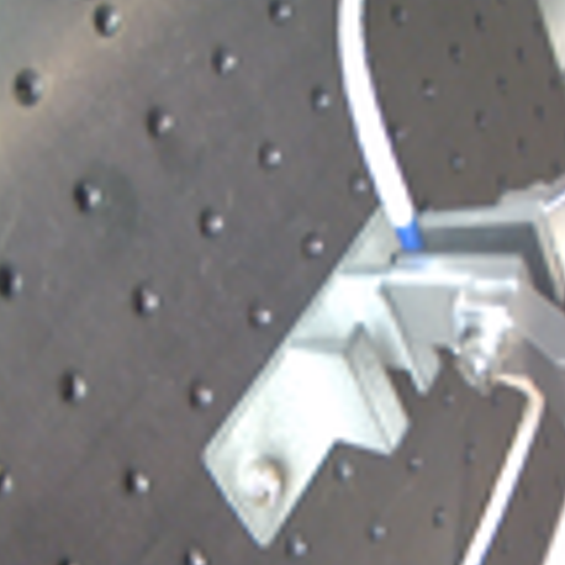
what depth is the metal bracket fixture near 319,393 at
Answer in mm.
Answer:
157 mm
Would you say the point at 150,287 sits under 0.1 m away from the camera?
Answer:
no
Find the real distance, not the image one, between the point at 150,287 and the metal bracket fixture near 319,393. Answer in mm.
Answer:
54 mm
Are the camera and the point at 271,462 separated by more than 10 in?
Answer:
no
